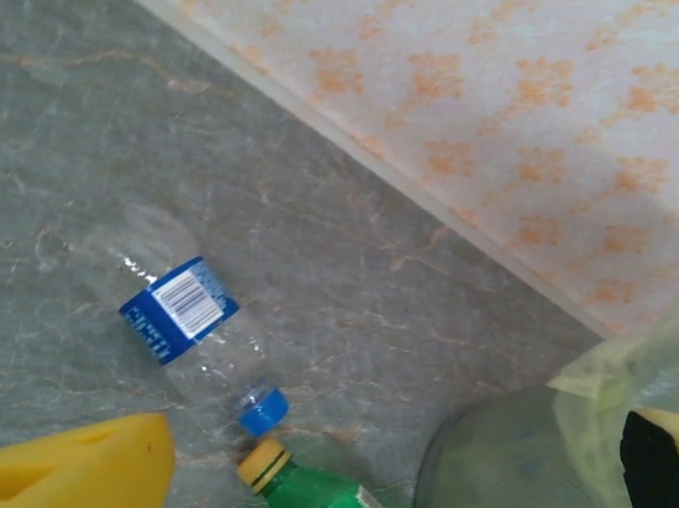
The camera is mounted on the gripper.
Q1. After a horizontal flip of the image, would the blue cap at (x=262, y=415) sit on the left side of the wallpaper?
A1. no

Q2. If a point cloud filter discards everything beyond a cutoff distance, which of the wallpaper or the blue cap at (x=262, y=415) could survive while the other is cut?
A2. the blue cap

Q3. If you moved straight from the lens to each object at the same pace, which trip, to the wallpaper or the blue cap at (x=262, y=415), would be quicker?
A3. the blue cap

Q4. If paint floods the photo upward from the bottom, does the blue cap at (x=262, y=415) stay clear of it longer than the wallpaper?
A4. no

Q5. From the camera's view, would pushing the wallpaper on its left side make it slide toward the blue cap at (x=262, y=415)?
A5. no

Q6. If the photo were a map with north at the top, would the wallpaper be south of the blue cap at (x=262, y=415)?
A6. no

